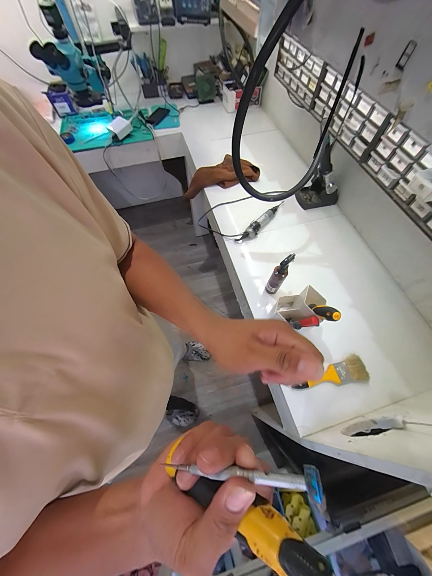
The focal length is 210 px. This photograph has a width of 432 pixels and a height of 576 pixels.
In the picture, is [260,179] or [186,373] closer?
[260,179]

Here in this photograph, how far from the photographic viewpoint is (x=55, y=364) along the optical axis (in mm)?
156

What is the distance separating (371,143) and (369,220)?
256mm

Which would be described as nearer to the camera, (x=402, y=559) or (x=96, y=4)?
(x=402, y=559)

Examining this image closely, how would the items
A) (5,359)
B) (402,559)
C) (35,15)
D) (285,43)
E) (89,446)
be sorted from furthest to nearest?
(35,15), (285,43), (402,559), (89,446), (5,359)

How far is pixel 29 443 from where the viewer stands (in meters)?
0.142

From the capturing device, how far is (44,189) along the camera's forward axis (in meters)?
0.171

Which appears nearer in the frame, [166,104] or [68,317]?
[68,317]

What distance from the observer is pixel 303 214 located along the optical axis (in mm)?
794

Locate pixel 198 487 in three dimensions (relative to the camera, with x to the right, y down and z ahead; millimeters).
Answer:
(-14, 162, 169)

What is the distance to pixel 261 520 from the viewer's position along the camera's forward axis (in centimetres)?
14.8

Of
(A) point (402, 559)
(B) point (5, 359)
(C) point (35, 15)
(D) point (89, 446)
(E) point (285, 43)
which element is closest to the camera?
(B) point (5, 359)

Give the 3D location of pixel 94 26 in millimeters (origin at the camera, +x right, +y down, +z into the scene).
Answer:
(-499, -1079, 857)

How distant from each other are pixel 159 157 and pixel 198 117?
27.6cm

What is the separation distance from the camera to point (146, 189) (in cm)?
122.1

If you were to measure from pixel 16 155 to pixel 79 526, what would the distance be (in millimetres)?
332

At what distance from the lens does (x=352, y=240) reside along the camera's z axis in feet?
2.323

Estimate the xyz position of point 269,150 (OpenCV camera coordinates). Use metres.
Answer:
(0.257, -0.666, 1.008)

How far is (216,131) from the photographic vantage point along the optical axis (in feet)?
3.339

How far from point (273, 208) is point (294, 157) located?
36.1 centimetres

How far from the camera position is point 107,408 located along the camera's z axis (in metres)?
0.214

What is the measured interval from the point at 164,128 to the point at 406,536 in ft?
5.374

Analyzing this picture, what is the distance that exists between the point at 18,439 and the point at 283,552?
0.188 meters
